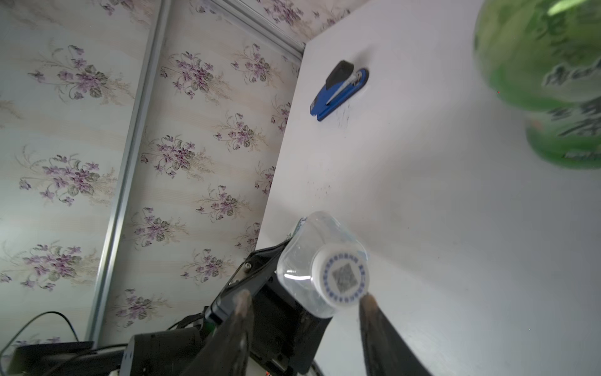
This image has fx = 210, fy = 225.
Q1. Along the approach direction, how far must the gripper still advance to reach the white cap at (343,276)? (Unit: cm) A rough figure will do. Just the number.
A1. 2

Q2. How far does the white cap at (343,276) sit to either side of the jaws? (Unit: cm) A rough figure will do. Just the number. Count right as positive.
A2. 2

